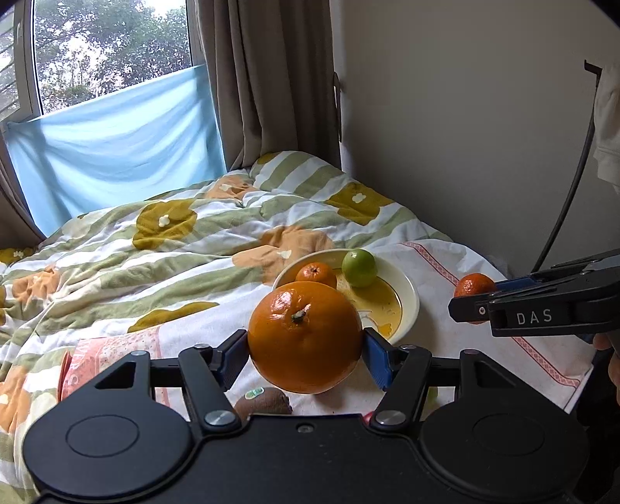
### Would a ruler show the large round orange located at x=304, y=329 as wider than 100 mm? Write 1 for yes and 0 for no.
0

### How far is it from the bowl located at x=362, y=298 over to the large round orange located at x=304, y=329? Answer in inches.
About 11.9 in

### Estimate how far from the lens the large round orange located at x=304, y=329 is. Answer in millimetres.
About 126 mm

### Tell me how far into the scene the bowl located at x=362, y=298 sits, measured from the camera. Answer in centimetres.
About 41.5 cm

